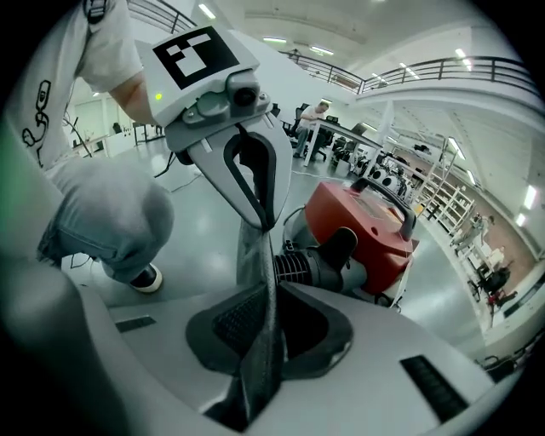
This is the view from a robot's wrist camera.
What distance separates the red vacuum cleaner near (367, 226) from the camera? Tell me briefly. That's 132 mm.
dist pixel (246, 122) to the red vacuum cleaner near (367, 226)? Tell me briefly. 173 mm or so.
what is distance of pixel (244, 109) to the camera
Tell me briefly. Roughly 99 mm.
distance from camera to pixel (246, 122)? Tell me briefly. Roughly 109 mm.
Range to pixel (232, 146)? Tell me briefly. Roughly 111 mm from the viewpoint.
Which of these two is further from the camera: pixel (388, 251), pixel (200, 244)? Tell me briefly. It would be pixel (200, 244).
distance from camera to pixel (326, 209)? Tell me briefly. Depth: 180 mm.
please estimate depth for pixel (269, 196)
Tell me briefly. Close to 128 mm.
